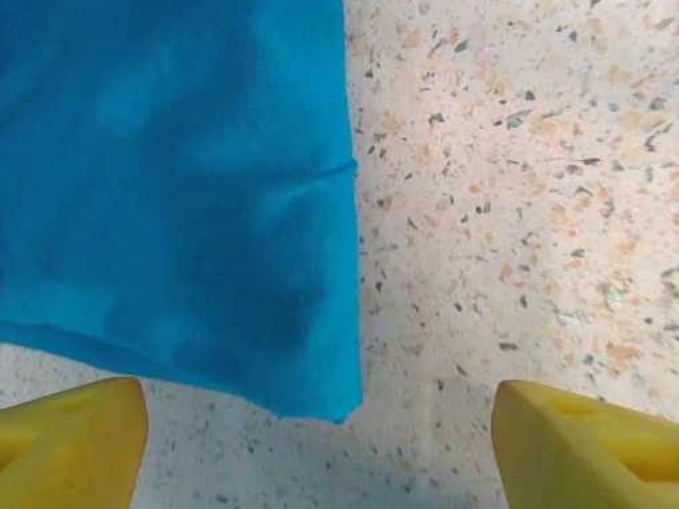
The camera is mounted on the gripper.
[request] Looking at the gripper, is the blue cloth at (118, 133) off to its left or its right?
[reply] left
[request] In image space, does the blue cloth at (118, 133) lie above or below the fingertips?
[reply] above
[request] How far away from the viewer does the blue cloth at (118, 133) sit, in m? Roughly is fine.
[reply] 0.16
